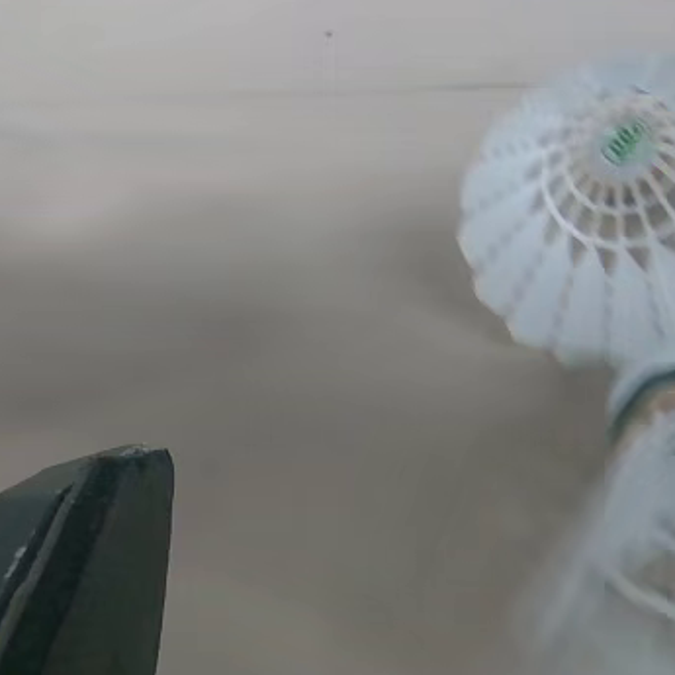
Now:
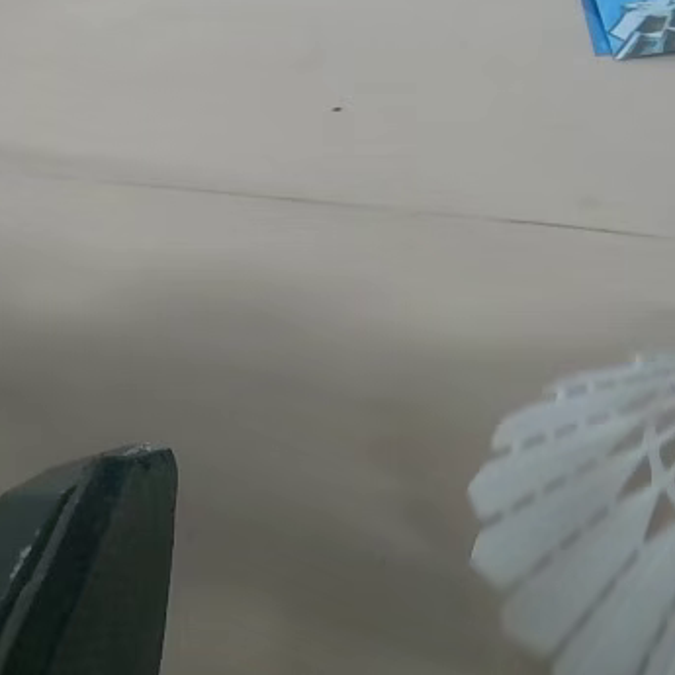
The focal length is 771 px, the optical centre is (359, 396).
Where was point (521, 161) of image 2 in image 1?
[465, 54]
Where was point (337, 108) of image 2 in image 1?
[328, 33]
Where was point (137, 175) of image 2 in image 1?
[178, 95]
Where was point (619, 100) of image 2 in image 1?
[546, 4]
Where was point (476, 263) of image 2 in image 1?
[424, 121]
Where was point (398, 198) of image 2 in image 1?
[370, 88]
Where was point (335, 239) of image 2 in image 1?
[323, 118]
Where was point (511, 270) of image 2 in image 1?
[449, 123]
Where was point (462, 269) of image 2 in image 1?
[414, 126]
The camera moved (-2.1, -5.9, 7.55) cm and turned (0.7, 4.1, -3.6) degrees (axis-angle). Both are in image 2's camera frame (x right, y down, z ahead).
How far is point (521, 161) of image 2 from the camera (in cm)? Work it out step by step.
Match in image 1: (465, 54)
Lens distortion: small
Corrected for the turn = (465, 54) rotated by (-0.7, -4.1, 3.6) degrees = (429, 73)
Shift in x = 429 − 521 = -92 px
Pixels from centre = 429 − 359 = 70 px
Depth = (focal length × move right − pixels from centre × move ahead) ÷ shift = (771 × (-2.1) − 70 × 7.55) ÷ (-92) = (-1619.1 − 528.5) ÷ (-92) = -2147.6 ÷ (-92) = 23.3 cm
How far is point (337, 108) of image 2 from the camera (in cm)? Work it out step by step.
Match in image 1: (328, 33)
Lens distortion: small
Corrected for the turn = (328, 33) rotated by (-0.7, -4.1, 3.6) degrees = (295, 40)
Shift in y = 40 − 108 = -68 px
Pixels from centre = 40 − 396 = -356 px
Depth = (focal length × move down − pixels from centre × move ahead) ÷ shift = (771 × (-5.9) − (-356) × 7.55) ÷ (-68) = (-4548.9 − (-2687.8)) ÷ (-68) = -1861.1 ÷ (-68) = 27.4 cm
